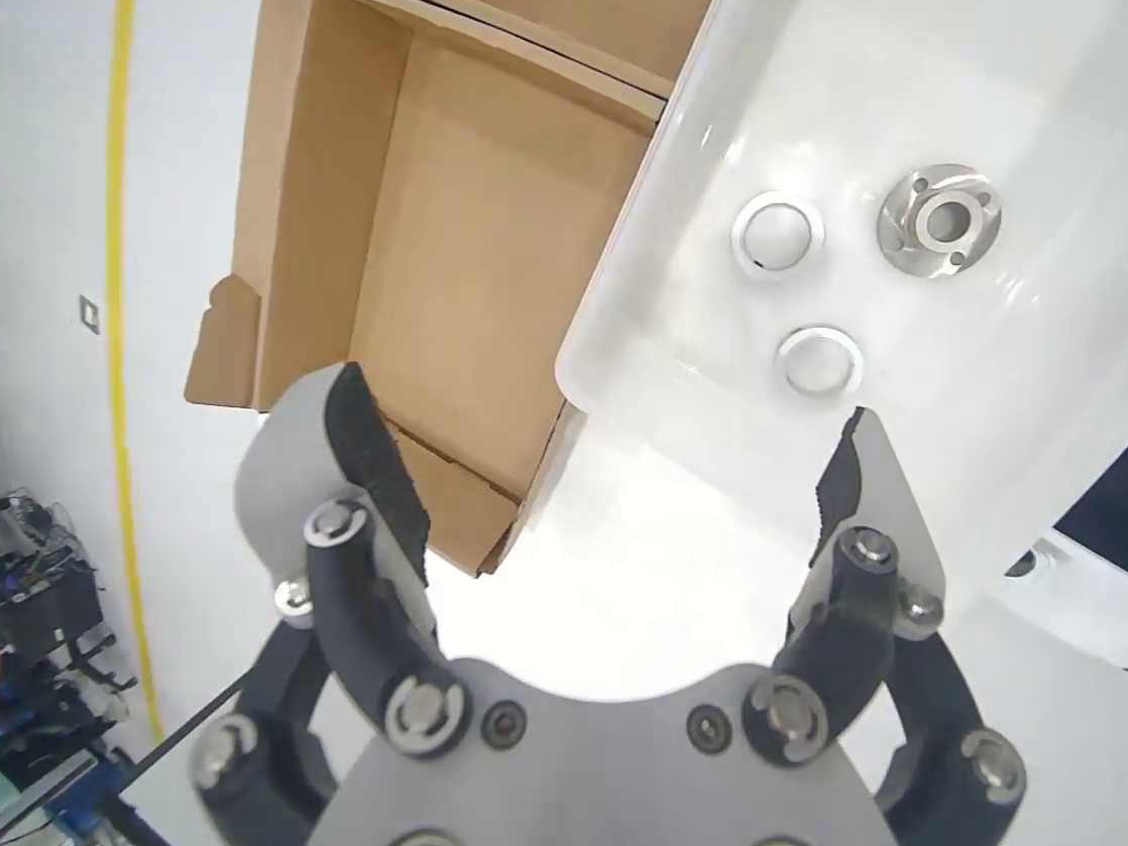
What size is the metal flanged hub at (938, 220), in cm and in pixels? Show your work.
Real span ≈ 5.5 cm
Edge pixels: (938, 164), (938, 275)
Span in pixels = 275 - 164 = 111 px
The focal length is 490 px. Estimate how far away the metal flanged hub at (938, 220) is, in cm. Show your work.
Depth = focal length * real span / span in pixels = 490 * 5.5 / 111 = 24.3 cm
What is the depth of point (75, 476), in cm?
218.0
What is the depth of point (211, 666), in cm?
225.4
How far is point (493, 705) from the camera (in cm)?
6.1
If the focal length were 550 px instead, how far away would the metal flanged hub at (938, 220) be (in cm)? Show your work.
Depth = focal length * real span / span in pixels = 550 * 5.5 / 111 = 27.3 cm
